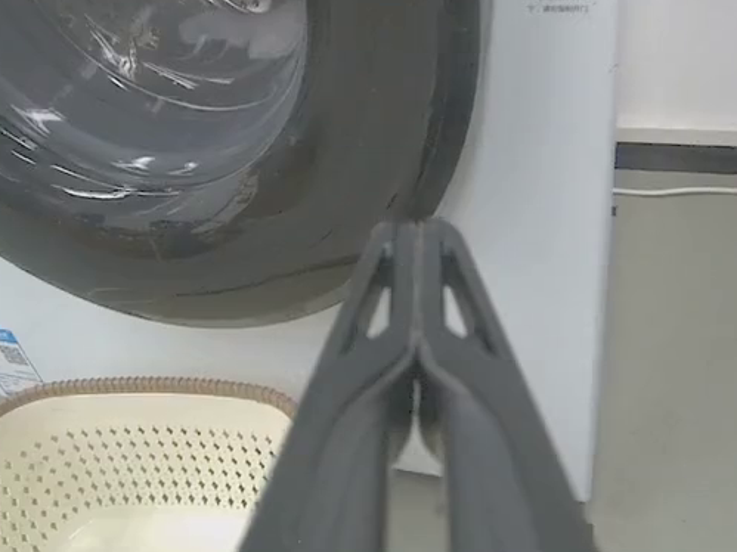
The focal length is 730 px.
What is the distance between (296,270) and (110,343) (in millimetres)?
283

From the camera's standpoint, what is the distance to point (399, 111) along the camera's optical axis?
355 millimetres

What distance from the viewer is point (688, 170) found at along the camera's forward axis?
3.142 feet

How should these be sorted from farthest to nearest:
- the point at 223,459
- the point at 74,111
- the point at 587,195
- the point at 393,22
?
the point at 223,459 > the point at 74,111 > the point at 587,195 > the point at 393,22

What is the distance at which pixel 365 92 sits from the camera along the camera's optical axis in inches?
14.18

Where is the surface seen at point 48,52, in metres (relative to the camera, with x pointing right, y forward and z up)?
(-0.235, 0.522, 0.164)

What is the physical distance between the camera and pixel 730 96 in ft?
2.887

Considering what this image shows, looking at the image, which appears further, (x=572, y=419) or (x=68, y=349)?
(x=68, y=349)

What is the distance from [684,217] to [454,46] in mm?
690

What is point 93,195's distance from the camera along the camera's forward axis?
0.510 metres

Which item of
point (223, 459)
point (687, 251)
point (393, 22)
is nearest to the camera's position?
point (393, 22)

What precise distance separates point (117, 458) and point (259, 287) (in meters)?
0.277

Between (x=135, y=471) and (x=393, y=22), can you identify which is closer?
(x=393, y=22)

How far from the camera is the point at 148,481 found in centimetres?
66.9

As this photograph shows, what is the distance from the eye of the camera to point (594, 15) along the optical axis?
33.5cm

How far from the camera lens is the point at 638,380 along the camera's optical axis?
0.730 m

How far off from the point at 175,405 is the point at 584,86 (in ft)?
1.385

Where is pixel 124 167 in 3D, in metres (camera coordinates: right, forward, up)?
(-0.176, 0.522, 0.079)

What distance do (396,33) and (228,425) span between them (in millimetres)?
392

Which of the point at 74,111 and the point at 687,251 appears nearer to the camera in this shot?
the point at 74,111

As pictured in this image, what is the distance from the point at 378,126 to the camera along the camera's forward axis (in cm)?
36.6

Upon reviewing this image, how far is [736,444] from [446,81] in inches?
19.89

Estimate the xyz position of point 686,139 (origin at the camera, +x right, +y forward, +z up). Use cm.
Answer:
(42.0, 93.1, 18.1)
